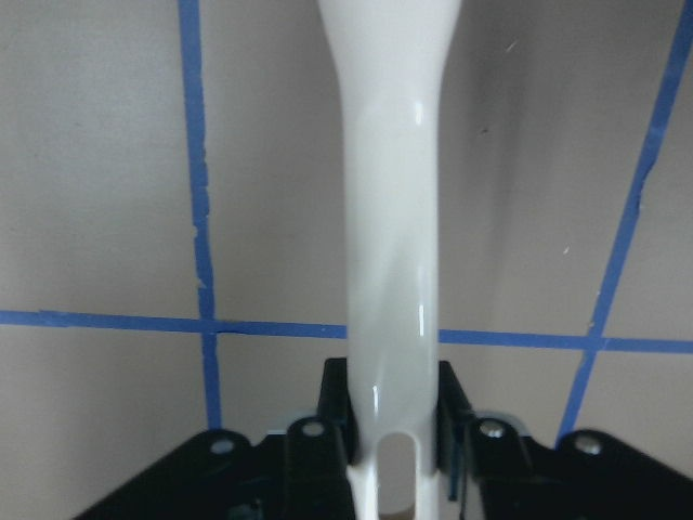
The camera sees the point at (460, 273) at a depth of 0.305 meters.
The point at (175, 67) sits 0.255 meters from the camera.
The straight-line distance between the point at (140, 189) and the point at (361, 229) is 0.199 meters.
